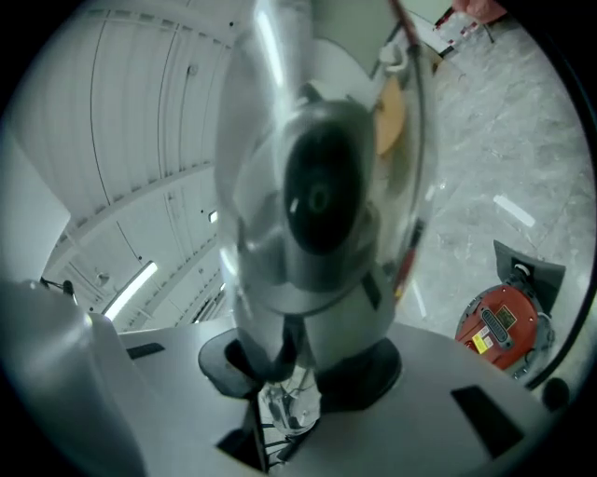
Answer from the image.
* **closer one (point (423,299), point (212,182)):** Point (423,299)
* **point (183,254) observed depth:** 2.3 meters
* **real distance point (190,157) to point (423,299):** 3.0 meters
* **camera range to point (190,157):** 1.6 meters
